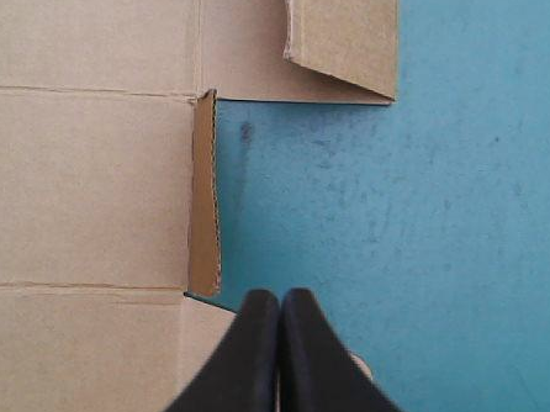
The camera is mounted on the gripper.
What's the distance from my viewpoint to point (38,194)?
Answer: 31.0 centimeters
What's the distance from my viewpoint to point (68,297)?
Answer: 31.0 centimeters
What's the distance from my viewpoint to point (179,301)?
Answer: 31.3 centimeters
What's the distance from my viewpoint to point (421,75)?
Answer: 32.2 centimeters
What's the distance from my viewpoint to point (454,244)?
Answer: 32.2 centimeters
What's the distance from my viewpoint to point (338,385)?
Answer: 8.5 centimeters
